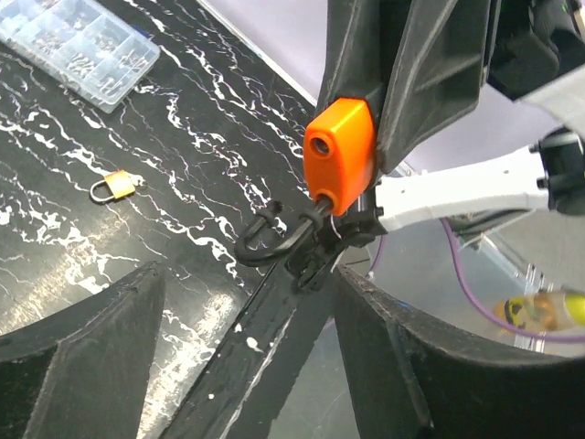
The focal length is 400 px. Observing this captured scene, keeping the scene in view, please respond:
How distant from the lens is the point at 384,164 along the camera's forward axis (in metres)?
0.17

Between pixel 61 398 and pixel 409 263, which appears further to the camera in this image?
pixel 409 263

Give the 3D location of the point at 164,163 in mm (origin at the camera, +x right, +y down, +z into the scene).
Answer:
(-194, -86, 586)

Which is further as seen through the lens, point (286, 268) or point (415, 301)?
point (415, 301)

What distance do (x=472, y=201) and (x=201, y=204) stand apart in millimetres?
368

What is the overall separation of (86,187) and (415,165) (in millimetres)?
652

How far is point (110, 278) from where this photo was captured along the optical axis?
48.9 centimetres

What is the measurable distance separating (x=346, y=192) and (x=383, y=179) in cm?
41.5

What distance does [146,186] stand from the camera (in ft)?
1.83

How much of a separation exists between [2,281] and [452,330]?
1.653 feet

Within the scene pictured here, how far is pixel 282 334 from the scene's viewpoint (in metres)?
0.59

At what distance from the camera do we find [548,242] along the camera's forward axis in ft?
8.28

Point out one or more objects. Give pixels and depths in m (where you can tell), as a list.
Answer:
- padlock (340,151): 0.153 m
- clear parts box (73,41)
- shackle (275,240)

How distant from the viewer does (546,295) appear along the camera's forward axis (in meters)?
0.79

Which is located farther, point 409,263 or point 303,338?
point 409,263

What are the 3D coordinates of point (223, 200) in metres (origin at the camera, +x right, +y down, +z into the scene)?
(-0.109, -0.029, 0.615)

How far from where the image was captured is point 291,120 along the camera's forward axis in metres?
0.75

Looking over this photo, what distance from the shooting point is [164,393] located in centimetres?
47.4
